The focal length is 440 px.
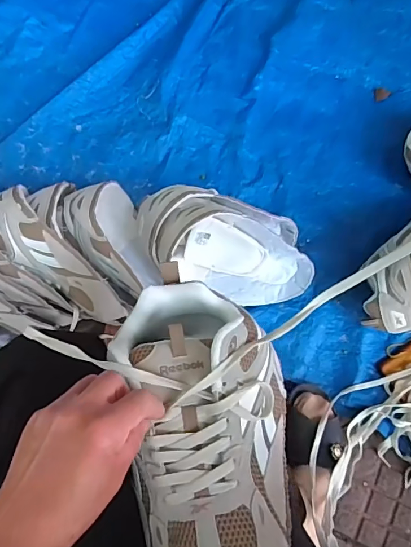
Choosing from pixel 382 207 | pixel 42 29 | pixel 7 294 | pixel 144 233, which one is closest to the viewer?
pixel 7 294

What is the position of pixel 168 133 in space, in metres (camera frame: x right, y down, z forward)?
(-0.067, -0.253, 0.793)

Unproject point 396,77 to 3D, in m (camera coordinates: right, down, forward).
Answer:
(0.370, -0.379, 0.847)

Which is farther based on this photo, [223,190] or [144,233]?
[223,190]

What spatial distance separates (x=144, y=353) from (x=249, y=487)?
0.12 meters

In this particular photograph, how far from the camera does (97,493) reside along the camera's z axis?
0.816 ft

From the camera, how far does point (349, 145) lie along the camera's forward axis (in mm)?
805

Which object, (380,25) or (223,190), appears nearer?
(223,190)

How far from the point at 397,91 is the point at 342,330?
18.87 inches

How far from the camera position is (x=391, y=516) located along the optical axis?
2.175 feet

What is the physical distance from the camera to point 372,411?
0.67 m

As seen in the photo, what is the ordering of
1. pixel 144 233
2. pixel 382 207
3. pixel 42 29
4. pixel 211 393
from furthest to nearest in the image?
1. pixel 42 29
2. pixel 382 207
3. pixel 144 233
4. pixel 211 393

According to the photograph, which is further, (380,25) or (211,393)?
(380,25)

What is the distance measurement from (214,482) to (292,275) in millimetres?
467

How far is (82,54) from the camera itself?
0.84 metres

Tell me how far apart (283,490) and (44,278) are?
0.42 m

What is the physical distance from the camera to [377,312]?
64.7 cm

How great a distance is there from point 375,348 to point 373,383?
6.7 centimetres

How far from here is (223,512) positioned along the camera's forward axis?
30.3cm

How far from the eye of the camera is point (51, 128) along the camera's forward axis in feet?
2.53

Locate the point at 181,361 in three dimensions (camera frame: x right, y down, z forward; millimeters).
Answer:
(-19, 69, 340)

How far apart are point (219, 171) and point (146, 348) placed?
1.681 ft

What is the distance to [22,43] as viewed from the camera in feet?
2.69
